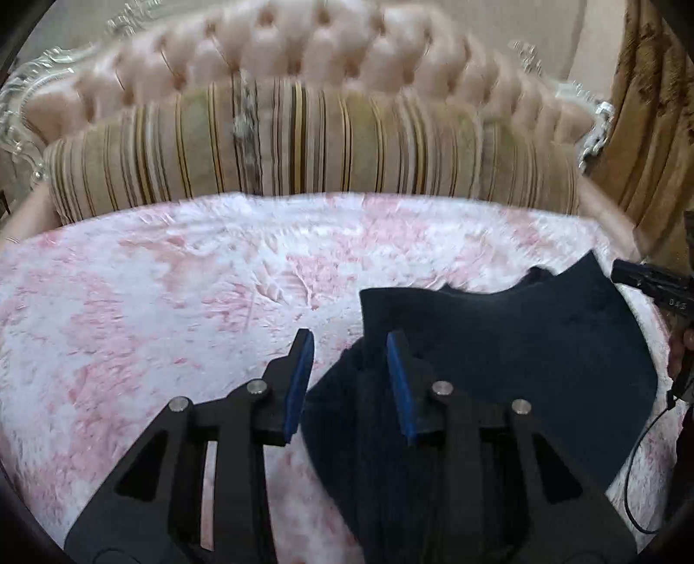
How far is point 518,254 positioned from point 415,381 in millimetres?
251

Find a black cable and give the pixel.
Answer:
(626, 482)

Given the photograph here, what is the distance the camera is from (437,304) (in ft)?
0.538

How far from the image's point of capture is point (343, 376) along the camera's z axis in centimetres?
13.8

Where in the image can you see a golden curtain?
(651,108)

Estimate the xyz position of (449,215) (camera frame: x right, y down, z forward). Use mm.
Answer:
(109, -63, 275)

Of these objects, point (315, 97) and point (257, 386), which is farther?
point (315, 97)

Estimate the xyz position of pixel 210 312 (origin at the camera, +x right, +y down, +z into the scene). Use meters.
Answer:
(-0.096, 0.027, 0.164)

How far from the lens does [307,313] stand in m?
0.178

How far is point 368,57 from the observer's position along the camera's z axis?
0.465m

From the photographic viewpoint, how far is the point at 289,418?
7.1 cm

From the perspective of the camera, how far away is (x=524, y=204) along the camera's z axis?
641 mm

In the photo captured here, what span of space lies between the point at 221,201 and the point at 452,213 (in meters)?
0.247

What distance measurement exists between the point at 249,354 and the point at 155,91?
0.641 m

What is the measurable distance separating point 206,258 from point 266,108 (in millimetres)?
349

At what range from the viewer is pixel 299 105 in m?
0.402

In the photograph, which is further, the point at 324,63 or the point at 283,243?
the point at 324,63

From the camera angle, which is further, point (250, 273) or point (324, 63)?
point (324, 63)

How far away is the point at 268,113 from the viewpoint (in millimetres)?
398

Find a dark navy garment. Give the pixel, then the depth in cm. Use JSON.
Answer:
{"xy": [520, 347], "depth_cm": 15.1}
